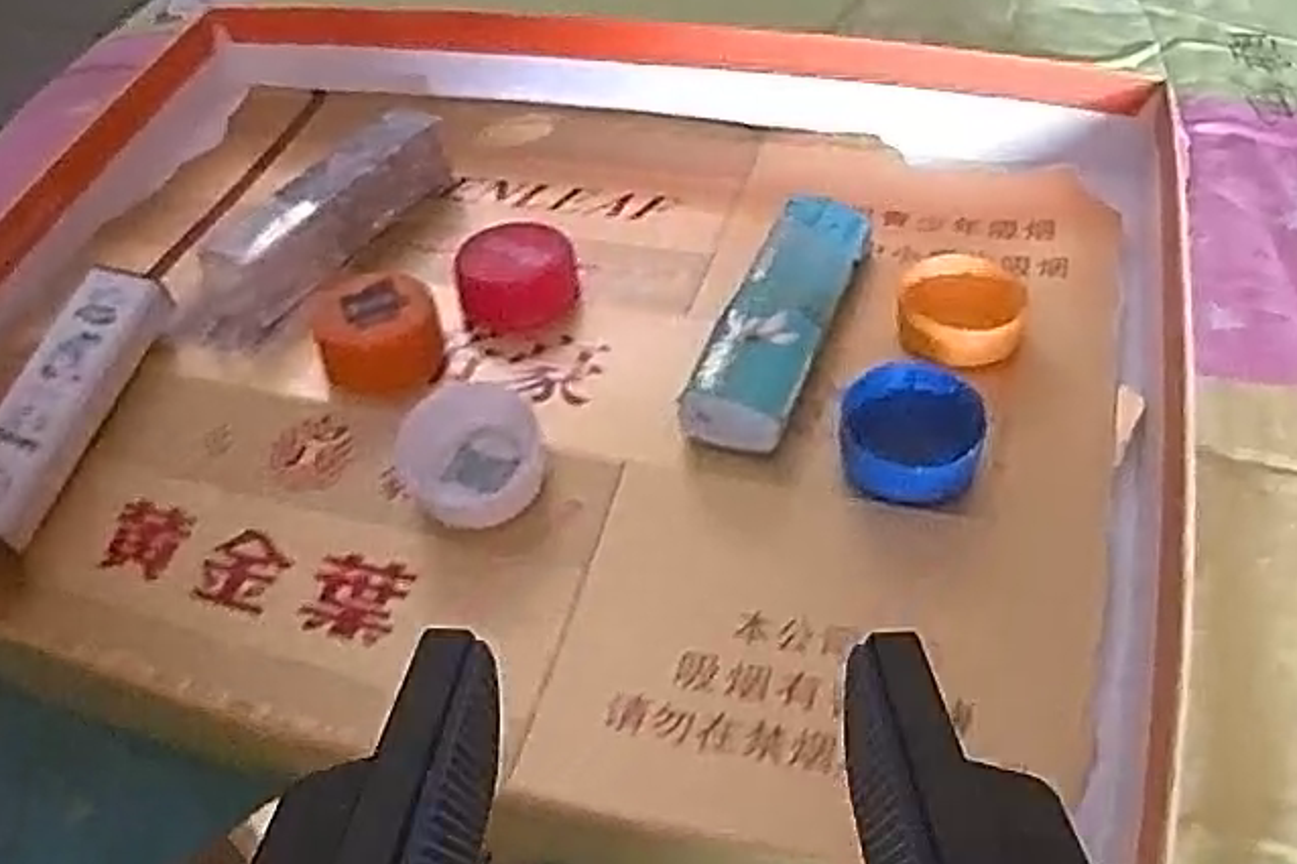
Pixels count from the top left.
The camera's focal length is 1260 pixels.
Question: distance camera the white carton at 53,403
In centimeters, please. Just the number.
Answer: 27

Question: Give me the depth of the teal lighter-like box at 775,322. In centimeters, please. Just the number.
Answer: 28

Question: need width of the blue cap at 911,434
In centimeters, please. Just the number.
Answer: 3

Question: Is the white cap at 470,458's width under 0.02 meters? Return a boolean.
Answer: False

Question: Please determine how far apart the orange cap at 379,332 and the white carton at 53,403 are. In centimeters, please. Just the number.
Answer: 8

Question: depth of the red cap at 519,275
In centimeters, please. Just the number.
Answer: 30

